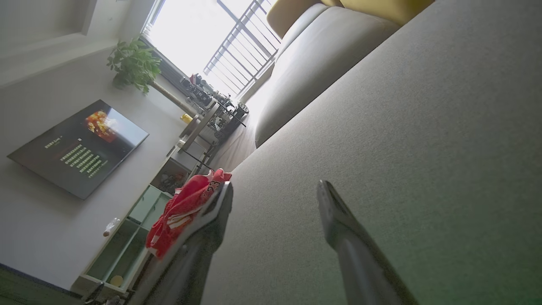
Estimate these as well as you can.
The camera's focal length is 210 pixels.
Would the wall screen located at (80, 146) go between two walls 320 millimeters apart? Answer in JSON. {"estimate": false}
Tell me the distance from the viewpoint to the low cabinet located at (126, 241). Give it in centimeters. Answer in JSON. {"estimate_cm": 191.8}
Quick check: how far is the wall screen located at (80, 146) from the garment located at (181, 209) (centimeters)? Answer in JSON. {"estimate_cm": 243.9}
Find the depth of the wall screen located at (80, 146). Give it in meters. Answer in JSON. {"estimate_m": 2.147}
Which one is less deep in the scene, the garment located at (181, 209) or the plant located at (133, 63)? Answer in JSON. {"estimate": "garment"}
